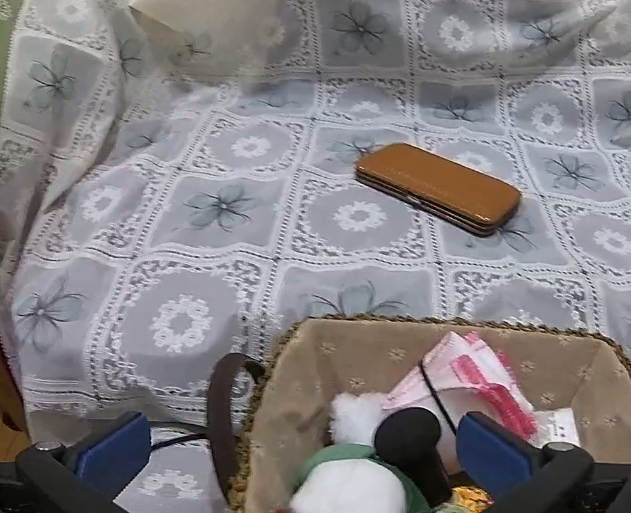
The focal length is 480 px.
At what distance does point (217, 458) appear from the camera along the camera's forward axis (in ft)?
0.634

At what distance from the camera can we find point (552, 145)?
0.543m

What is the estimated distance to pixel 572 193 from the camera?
45.3cm

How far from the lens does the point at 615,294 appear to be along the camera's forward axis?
32.1cm

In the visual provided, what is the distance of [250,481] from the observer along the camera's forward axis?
7.46 inches

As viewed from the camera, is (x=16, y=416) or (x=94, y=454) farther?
(x=16, y=416)

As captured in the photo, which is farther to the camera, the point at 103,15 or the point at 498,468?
the point at 103,15

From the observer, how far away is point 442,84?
58.2 centimetres

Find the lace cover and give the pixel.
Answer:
(186, 247)

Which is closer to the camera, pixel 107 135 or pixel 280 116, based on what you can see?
pixel 107 135

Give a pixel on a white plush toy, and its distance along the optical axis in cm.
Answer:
(353, 503), 18.4 cm

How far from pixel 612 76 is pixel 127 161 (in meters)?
0.613

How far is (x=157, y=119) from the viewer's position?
568 millimetres

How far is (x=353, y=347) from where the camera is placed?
30.3 cm

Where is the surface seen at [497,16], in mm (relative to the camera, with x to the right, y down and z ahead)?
(232, -313, 525)

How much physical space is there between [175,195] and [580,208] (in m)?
0.400

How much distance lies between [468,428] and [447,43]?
536mm

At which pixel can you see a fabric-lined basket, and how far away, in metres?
(583,362), 0.286 metres

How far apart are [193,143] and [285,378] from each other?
1.094ft

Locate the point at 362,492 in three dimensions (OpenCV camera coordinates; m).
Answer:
(0.021, 0.101, 0.187)
